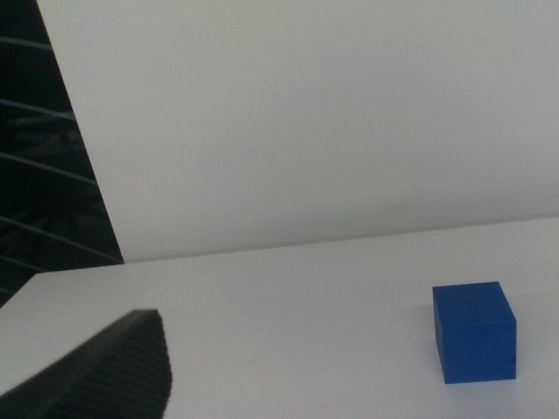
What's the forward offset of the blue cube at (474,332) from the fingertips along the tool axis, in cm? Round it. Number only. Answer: 20
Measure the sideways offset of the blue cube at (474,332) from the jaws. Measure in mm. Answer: right by 78
